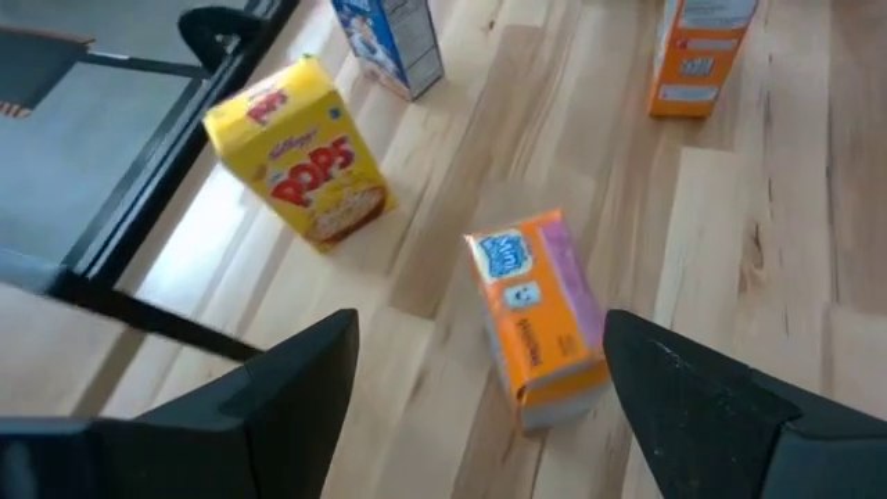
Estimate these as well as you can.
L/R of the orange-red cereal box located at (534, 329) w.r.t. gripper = Right
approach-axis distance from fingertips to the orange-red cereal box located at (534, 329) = 4.7 centimeters
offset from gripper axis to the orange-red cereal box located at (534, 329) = Right by 2.1 centimeters, down by 2.6 centimeters
